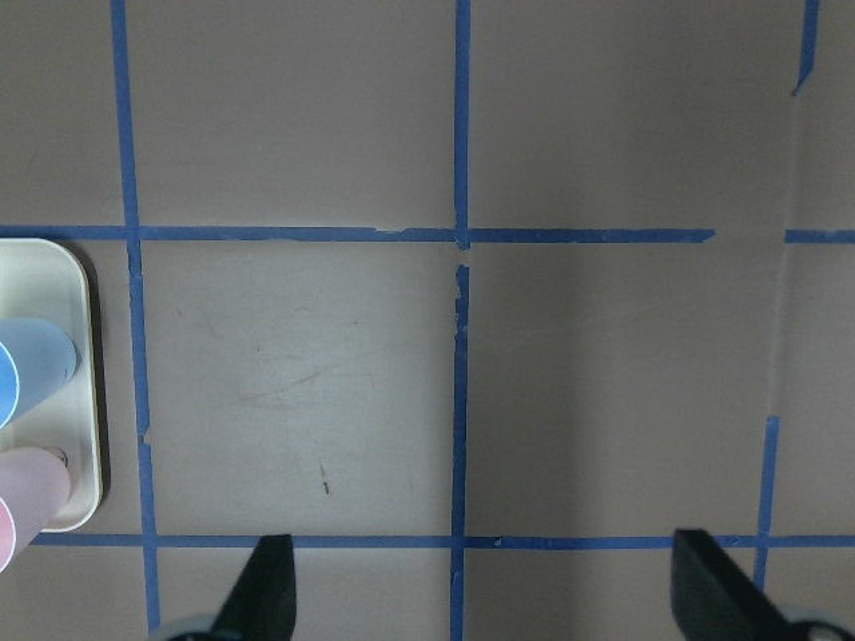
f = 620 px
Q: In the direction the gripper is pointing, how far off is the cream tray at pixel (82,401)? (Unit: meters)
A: 0.302 m
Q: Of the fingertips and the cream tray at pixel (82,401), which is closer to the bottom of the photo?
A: The fingertips
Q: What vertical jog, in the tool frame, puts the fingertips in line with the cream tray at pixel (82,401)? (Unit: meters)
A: Down 0.036 m
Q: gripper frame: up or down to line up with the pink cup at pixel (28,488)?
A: Down
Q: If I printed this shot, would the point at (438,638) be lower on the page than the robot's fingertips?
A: Yep
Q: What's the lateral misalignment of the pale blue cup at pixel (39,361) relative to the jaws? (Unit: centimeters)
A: Left 27.4 cm
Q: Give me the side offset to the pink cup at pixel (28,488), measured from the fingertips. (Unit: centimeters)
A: Left 29.0 cm
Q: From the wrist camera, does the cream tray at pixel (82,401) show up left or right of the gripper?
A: Left
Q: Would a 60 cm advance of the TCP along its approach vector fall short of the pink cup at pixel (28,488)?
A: Nope
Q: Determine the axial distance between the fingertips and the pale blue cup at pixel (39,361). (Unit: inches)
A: 9.8 in
